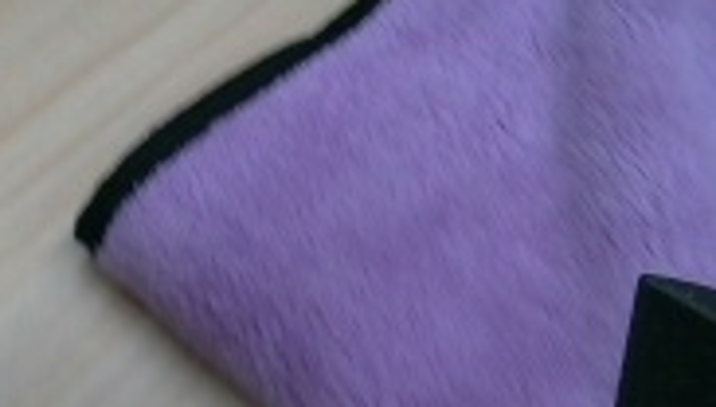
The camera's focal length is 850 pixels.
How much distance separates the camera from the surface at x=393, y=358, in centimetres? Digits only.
14.9

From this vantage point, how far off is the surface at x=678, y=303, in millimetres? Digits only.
97

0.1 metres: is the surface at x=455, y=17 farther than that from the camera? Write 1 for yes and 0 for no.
1

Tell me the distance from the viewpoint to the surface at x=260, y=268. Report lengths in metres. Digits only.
0.152

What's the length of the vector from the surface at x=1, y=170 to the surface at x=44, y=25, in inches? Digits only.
1.8

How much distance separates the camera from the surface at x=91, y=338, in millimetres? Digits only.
156

